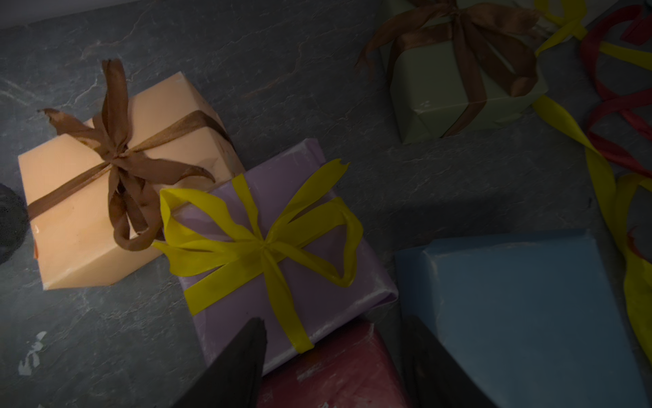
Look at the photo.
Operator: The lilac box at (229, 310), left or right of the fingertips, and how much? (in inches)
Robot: I need to move sideways to line up with the lilac box at (229, 310), and the move is 2.7 inches left.
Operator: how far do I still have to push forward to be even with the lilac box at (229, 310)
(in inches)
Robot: Ignoring sideways offset, the lilac box at (229, 310) is ahead of the fingertips along the gripper's axis by 1.9 inches.
